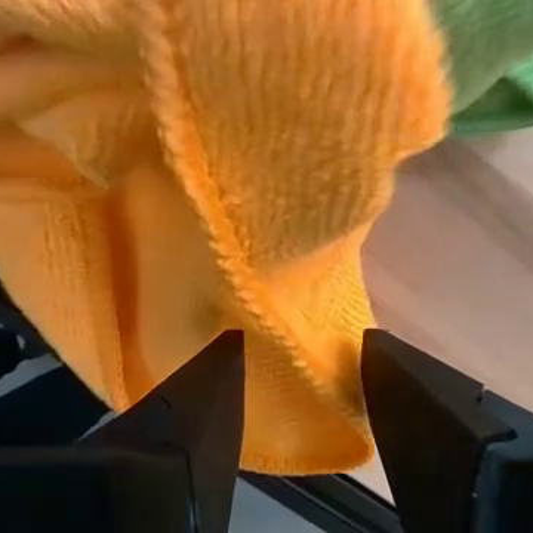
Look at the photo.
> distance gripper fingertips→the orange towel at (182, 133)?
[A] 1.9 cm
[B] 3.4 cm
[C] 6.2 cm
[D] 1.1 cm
[C]
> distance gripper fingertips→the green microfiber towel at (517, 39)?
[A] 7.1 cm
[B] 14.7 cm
[A]
